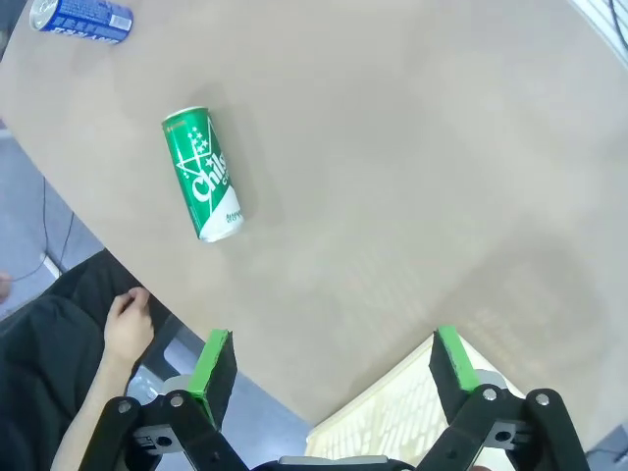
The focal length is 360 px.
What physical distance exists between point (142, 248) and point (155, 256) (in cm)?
2.2

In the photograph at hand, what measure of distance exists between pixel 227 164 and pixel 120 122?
0.160m

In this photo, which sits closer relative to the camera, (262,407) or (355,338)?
(355,338)

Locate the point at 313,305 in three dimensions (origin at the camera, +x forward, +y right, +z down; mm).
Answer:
(391, 1, 71)

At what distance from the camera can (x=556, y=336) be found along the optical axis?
0.340m

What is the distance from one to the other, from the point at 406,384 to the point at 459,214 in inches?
7.25

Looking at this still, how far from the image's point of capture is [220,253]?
0.397 meters

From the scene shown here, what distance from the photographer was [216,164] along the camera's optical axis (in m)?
0.333

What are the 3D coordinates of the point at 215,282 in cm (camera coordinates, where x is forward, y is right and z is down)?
(40.9, -11.5, 4.8)

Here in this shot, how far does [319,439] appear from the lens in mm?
412

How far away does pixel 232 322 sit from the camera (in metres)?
0.421

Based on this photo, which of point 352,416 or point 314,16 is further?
point 352,416

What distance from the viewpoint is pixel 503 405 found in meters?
0.085

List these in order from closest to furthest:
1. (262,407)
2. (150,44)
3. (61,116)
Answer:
(150,44), (61,116), (262,407)

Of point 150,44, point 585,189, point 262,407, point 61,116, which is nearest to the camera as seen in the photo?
point 585,189

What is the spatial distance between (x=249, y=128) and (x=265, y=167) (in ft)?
0.145

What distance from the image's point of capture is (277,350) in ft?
1.372

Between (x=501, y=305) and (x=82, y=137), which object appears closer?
(x=501, y=305)

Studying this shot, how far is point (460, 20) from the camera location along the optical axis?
0.276 meters

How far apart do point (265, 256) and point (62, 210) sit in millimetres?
1765

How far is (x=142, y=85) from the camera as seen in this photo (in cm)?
35.8

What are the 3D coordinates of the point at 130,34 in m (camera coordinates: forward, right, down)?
(0.343, -0.222, -0.252)

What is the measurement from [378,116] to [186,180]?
0.194 meters
